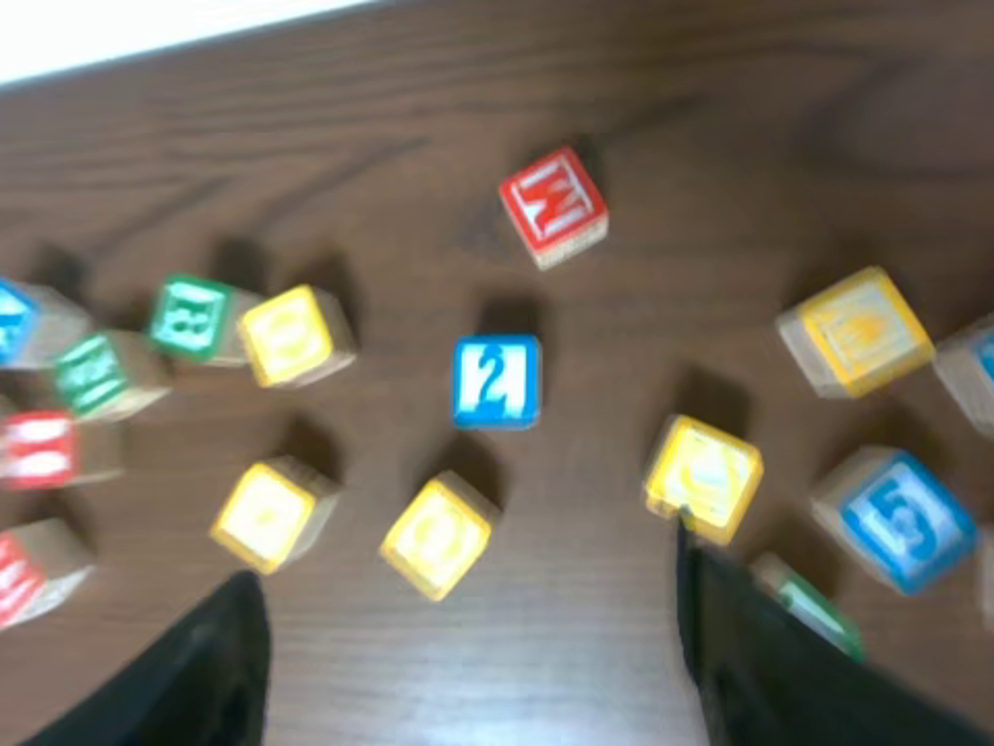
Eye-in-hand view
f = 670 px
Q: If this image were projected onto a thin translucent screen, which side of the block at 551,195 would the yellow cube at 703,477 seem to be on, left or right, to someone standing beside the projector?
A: right
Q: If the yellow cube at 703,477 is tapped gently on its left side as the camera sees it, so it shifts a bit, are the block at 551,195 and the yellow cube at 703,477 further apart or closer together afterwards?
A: further apart
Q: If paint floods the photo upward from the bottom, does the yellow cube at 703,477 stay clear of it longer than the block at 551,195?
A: no
